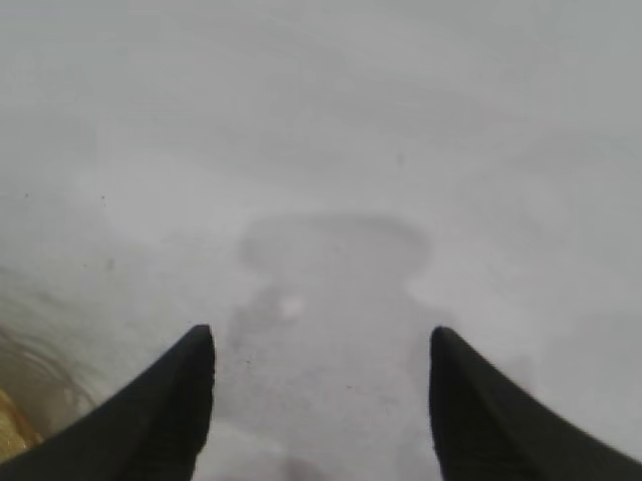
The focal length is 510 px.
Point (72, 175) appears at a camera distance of 0.245 metres.
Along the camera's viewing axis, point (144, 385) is 0.091 metres out.
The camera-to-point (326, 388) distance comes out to 0.225 metres.
